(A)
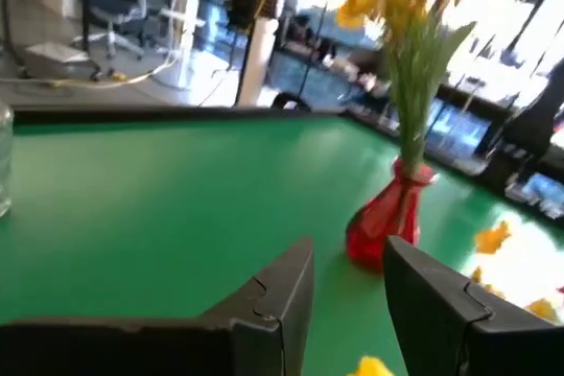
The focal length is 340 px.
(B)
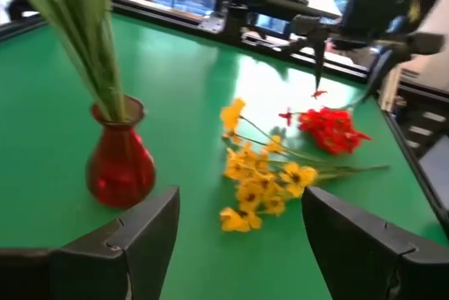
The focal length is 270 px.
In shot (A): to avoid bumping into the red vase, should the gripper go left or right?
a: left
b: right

a

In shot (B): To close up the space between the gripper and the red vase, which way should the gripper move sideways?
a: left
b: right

a

